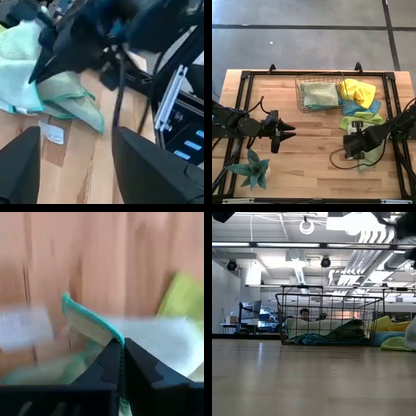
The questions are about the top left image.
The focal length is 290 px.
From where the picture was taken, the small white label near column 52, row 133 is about 49.4 centimeters away.
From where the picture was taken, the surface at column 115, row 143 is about 10.5 centimeters away.
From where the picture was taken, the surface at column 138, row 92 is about 73.4 centimeters away.
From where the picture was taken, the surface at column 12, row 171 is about 6.7 centimeters away.
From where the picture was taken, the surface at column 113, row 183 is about 48.9 centimeters away.
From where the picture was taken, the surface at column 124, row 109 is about 65.4 centimeters away.
